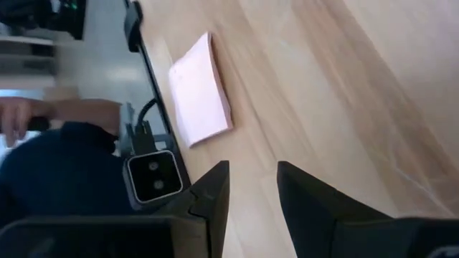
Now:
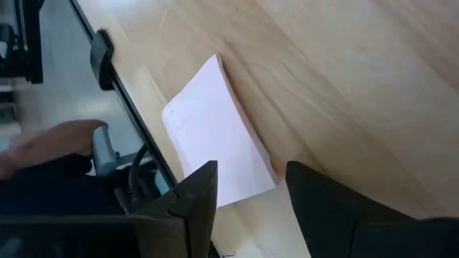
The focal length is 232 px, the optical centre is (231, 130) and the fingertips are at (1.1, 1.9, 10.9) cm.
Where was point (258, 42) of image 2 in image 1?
[233, 26]
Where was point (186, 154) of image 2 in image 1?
[179, 103]
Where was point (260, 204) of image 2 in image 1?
[221, 143]
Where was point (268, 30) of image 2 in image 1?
[240, 19]
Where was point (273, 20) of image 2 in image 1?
[243, 12]
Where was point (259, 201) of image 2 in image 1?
[222, 142]
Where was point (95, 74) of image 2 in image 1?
[126, 37]
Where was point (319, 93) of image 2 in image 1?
[261, 66]
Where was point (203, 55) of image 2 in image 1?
[200, 31]
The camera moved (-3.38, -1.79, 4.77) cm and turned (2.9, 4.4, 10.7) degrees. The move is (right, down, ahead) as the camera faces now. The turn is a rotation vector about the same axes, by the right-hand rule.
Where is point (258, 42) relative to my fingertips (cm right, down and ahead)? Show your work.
In image 1: (233, 26)
Lens distortion: small
With the camera's turn undone = (233, 26) rotated by (-2.9, -4.4, -10.7) degrees = (197, 42)
Parallax in x = 197 - 258 = -61 px
Pixels from centre = 197 - 231 = -34 px
Depth = (focal length × move right - pixels from centre × move ahead) / parallax = (232 × (-3.38) - (-34) × 4.77) / (-61) = (-784.16 - (-162.18)) / (-61) = -621.98 / (-61) = 10.2 cm
Right of the camera = (x - centre x) × depth / focal length = (258 - 231) × 10.2 / 232 = 1.2 cm
Down from the camera = (y - centre y) × depth / focal length = (42 - 130) × 10.2 / 232 = -3.9 cm
From the fingertips = (right, down, depth) - fingertips = (1.2, -3.9, 10.2) - (1.1, 1.9, 10.9) = (0.1, -5.8, -0.7) cm
Is that point where the fingertips would close? no
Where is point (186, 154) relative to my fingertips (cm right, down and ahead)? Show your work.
In image 1: (179, 103)
Lens distortion: small
With the camera's turn undone = (179, 103) rotated by (-2.9, -4.4, -10.7) degrees = (157, 126)
Parallax in x = 157 - 186 = -29 px
Pixels from centre = 157 - 231 = -74 px
Depth = (focal length × move right - pixels from centre × move ahead) / parallax = (232 × (-3.38) - (-74) × 4.77) / (-29) = (-784.16 - (-352.98)) / (-29) = -431.18 / (-29) = 14.9 cm
Right of the camera = (x - centre x) × depth / focal length = (186 - 231) × 14.9 / 232 = -2.9 cm
Down from the camera = (y - centre y) × depth / focal length = (154 - 130) × 14.9 / 232 = 1.5 cm
From the fingertips = (right, down, depth) - fingertips = (-2.9, 1.5, 14.9) - (1.1, 1.9, 10.9) = (-4.0, -0.4, 4.0) cm
Is that point where the fingertips would close? no
